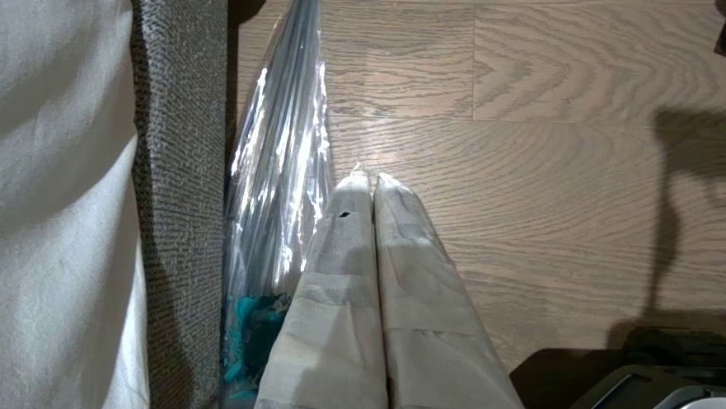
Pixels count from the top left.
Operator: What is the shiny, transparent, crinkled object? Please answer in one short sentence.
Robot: It is a clear plastic bag or wrapper.
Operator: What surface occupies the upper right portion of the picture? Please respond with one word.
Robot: Floor
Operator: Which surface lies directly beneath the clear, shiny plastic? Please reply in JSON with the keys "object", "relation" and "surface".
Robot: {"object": "clear plastic", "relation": "on", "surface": "wooden floor"}
Operator: Between the point near <180, 160> and the surface at <634, 185>, which is at greater depth?
Robot: That would be the surface at <634, 185>.
Operator: Range to the surface at <261, 69>?
Robot: The depth is 59.1 centimeters.
